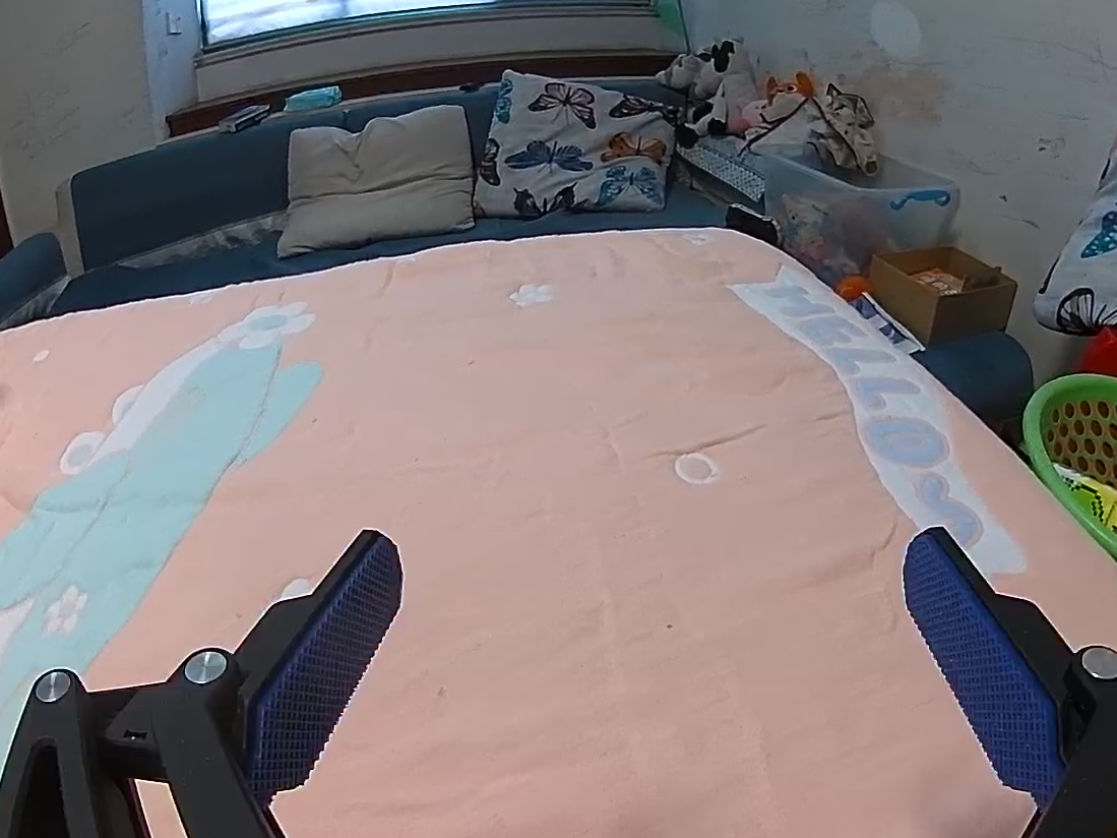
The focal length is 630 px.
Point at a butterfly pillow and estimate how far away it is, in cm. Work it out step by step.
Position in the image: (561, 146)
Edge pixels: (487, 142), (667, 167)
Size in pixels = sqrt((667 - 487)^2 + (167 - 142)^2) = 182 px
Real size ≈ 56.9 cm
Distance = focal length * real size / size in pixels = 630 * 56.9 / 182 = 197.0 cm
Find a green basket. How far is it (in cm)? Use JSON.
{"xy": [1104, 427], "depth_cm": 47.3}
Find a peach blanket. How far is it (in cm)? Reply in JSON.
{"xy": [652, 689], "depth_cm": 23.6}
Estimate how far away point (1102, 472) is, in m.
0.487
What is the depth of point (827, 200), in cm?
126.7
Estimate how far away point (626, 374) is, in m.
0.452
